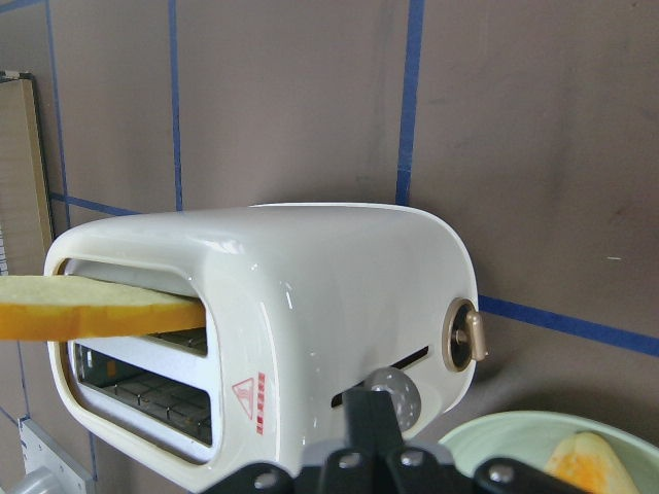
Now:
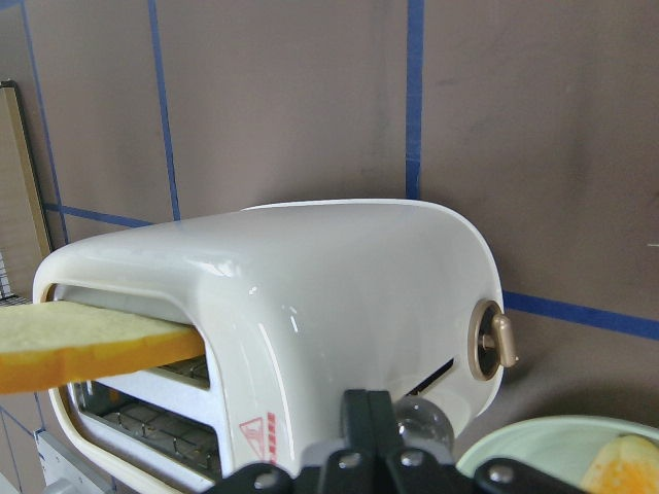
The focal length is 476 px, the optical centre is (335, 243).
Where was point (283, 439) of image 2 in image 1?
[271, 397]
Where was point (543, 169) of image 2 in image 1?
[519, 184]
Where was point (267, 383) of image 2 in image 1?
[259, 346]
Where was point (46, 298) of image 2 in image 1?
[57, 273]
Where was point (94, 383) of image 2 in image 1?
[95, 354]
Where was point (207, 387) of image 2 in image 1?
[204, 354]
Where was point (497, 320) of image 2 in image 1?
[470, 316]
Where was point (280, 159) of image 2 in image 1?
[282, 162]
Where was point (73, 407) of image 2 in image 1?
[73, 377]
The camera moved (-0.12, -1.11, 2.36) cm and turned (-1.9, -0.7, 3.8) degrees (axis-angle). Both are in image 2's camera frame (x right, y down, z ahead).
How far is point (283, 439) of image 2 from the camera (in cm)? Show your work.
Same point in image 1: (271, 397)
Lens distortion: small
With the camera's turn undone = (271, 397) rotated by (1.9, 0.7, -3.8) degrees = (287, 383)
Disparity in y = 383 - 439 = -56 px
Pixels from centre = 383 - 243 = 140 px
Depth = (focal length * move down - pixels from centre * move ahead) / disparity = (476 * (-1.11) - 140 * 2.36) / (-56) = (-528.36 - 330.4) / (-56) = -858.76 / (-56) = 15.3 cm
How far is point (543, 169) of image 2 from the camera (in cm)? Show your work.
Same point in image 1: (519, 184)
Lens distortion: small
With the camera's turn undone = (519, 184) rotated by (1.9, 0.7, -3.8) degrees = (522, 155)
Disparity in x = 522 - 543 = -21 px
Pixels from centre = 522 - 335 = 187 px
Depth = (focal length * move right - pixels from centre * move ahead) / disparity = (476 * (-0.12) - 187 * 2.36) / (-21) = (-57.12 - 441.32) / (-21) = -498.44 / (-21) = 23.7 cm
